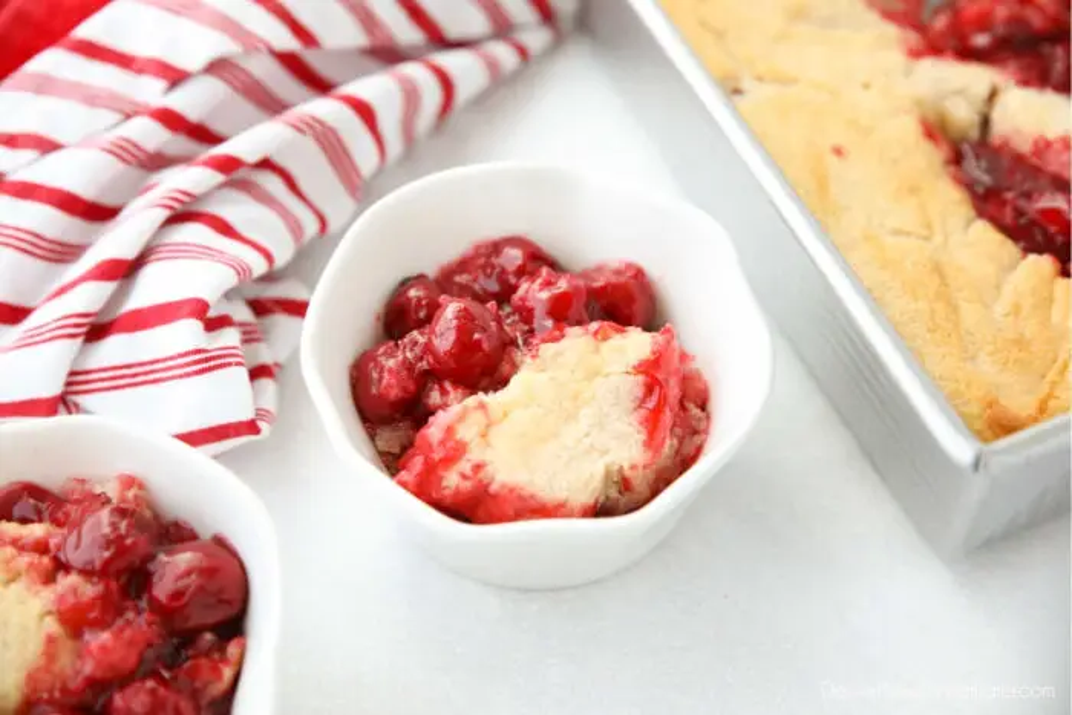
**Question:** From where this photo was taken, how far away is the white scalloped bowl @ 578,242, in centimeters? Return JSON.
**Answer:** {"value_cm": 52.4}

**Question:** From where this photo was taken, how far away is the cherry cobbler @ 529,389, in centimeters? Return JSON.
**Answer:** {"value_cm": 47.3}

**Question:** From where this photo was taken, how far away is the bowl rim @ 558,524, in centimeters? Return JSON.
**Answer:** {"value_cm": 45.0}

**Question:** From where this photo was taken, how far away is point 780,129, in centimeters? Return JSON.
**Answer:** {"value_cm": 54.7}

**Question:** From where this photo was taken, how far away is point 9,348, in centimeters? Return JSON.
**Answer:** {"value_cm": 50.9}

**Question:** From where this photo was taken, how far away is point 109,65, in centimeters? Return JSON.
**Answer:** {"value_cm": 55.7}

